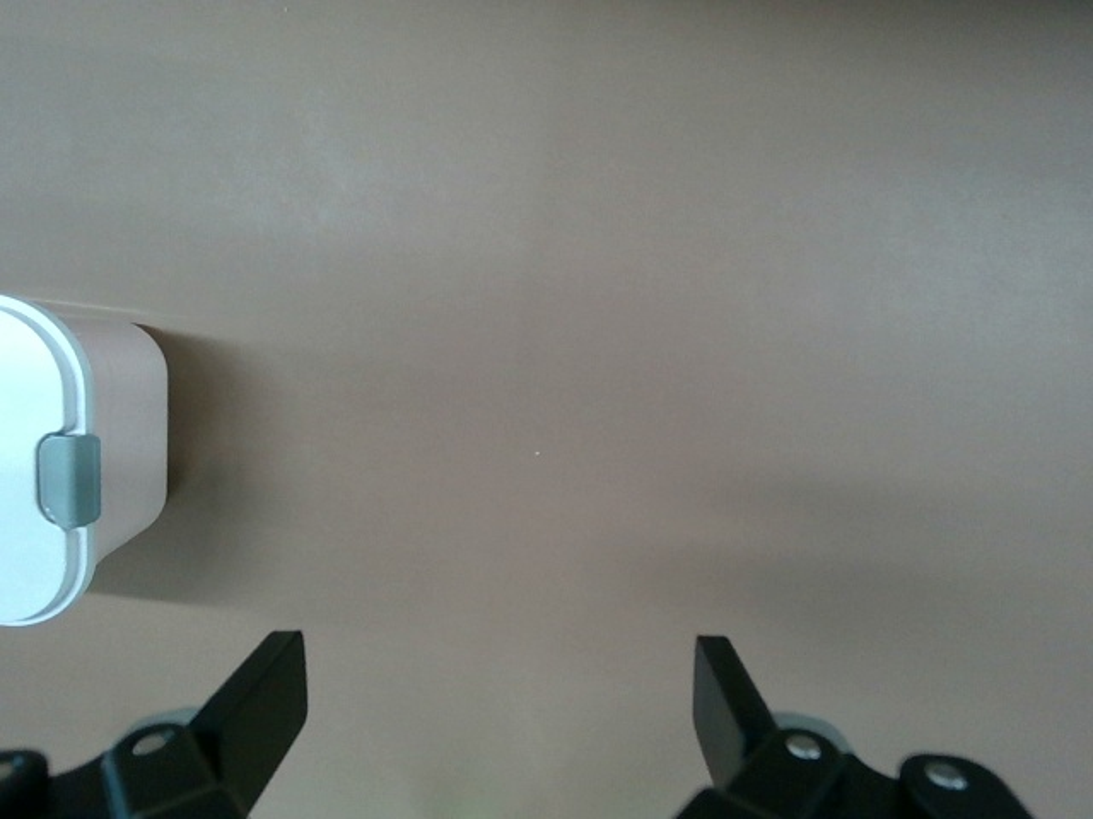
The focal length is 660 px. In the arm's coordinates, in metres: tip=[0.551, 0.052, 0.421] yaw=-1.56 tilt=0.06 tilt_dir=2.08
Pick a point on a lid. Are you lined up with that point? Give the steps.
Lid: at (52, 478)
Spot straight below the gripper: (558, 411)
Offset right in the image ≈ -0.328 m
Offset up in the image ≈ -0.018 m
Image right, in the arm's axes = (cos(yaw), sin(yaw)) = (cos(-1.56), sin(-1.56)) = (0.011, -1.000)
Image up, in the arm's axes = (-sin(yaw), cos(yaw)) = (1.000, 0.011)
Move = offset right × image right + offset up × image up = -0.328 × (0.011, -1.000) + (-0.018) × (1.000, 0.011) = (-0.022, 0.328) m
Target = tip + move = (0.551, 0.052) + (-0.022, 0.328) = (0.529, 0.380) m
Distance to move = √((-0.022)² + 0.328²) = 0.329 m
Lined up (within 0.02 m)? 0.329 ≥ 0.02, so no
